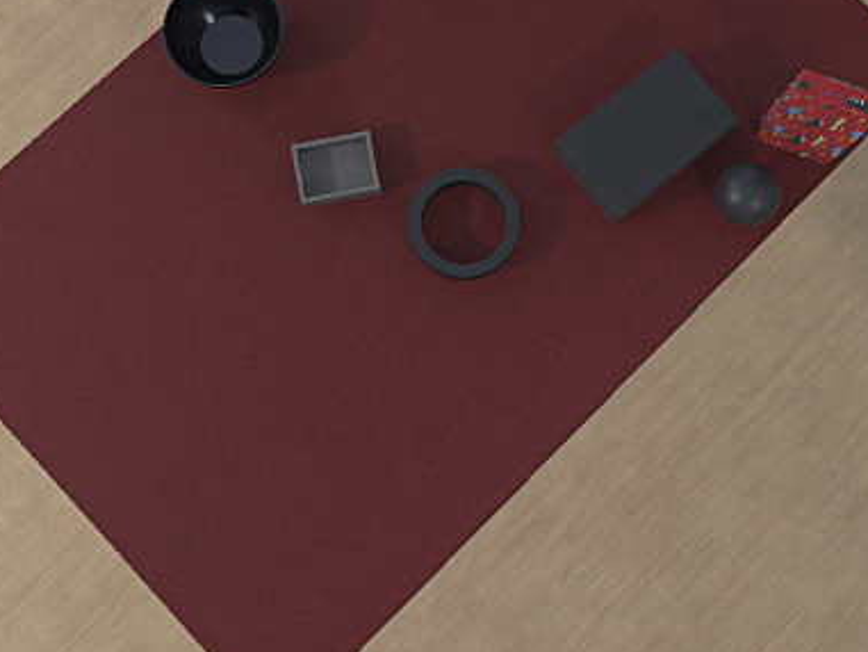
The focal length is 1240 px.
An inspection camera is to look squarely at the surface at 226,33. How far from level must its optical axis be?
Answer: 90°
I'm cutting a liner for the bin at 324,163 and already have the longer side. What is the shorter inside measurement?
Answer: 0.046 m
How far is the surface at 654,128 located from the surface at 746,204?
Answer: 0.103 m
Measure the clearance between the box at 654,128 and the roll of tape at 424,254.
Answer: 0.058 m
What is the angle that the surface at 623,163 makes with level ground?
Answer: 0°
